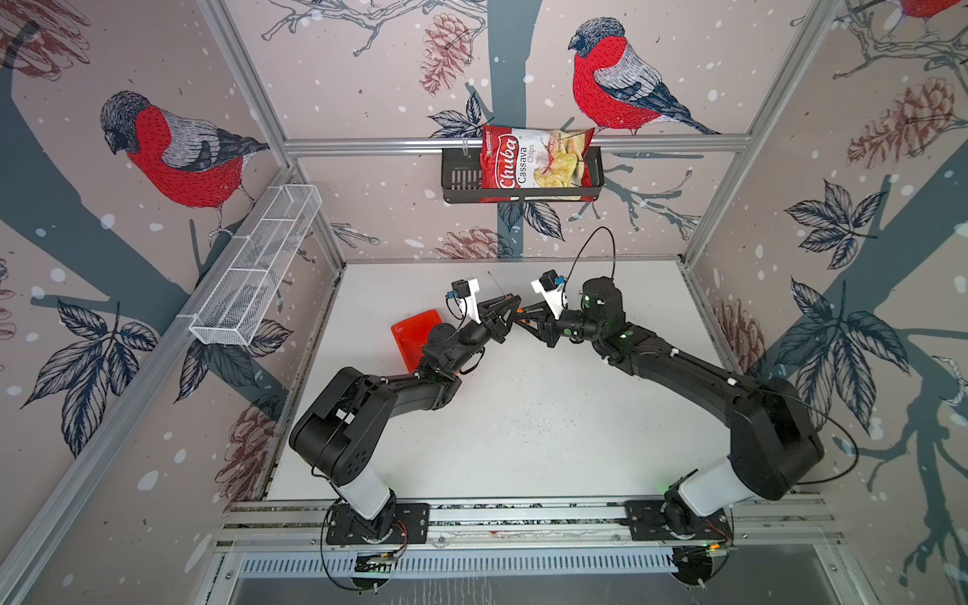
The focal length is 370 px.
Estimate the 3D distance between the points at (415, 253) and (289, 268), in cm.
49.9
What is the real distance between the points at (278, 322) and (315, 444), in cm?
60.1
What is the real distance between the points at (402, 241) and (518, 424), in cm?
70.0
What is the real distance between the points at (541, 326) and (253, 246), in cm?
64.3
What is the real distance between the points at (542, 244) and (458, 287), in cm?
58.4
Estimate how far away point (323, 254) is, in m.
1.20
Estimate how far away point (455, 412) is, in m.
0.91
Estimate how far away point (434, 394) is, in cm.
65.3
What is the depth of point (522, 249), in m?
1.25
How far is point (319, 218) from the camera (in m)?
1.11
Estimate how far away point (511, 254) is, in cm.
126.6
